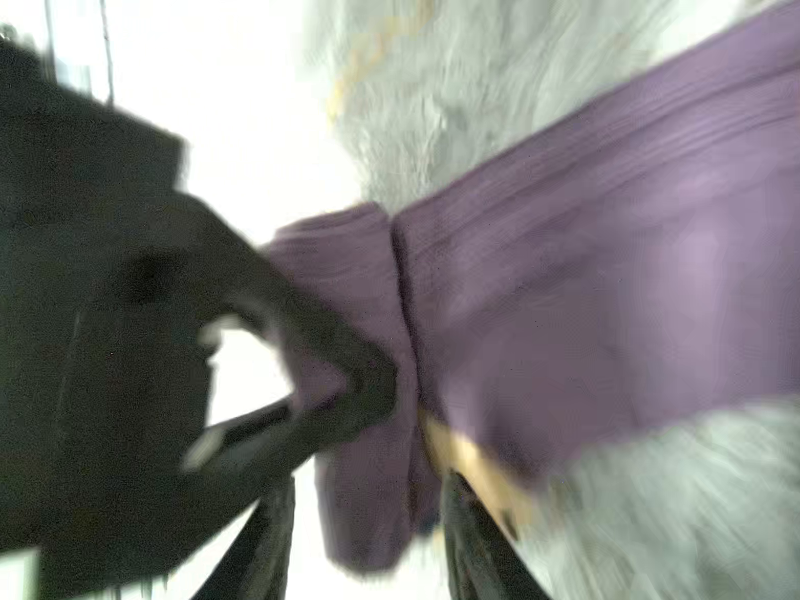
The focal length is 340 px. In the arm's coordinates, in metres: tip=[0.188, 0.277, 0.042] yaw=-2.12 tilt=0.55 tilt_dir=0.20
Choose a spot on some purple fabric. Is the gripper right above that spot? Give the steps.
Purple fabric: at (638, 278)
Going straight down, the gripper lands at: (391, 453)
Error right in the picture ~ 0.072 m
Error up in the picture ~ 0.056 m
Picture right, in the arm's axes = (cos(yaw), sin(yaw)) = (cos(-2.12), sin(-2.12)) = (-0.522, -0.853)
Picture up, in the arm's axes = (-sin(yaw), cos(yaw)) = (0.853, -0.522)
Move = error right * picture right + error up * picture up = 0.072 * (-0.522, -0.853) + 0.056 * (0.853, -0.522) = (0.010, -0.091) m
Target = tip + move = (0.188, 0.277) + (0.010, -0.091) = (0.198, 0.186) m
Distance to move = sqrt(0.010**2 + (-0.091)**2) = 0.092 m
Lined up (within 0.02 m)? 0.092 >= 0.02, so no
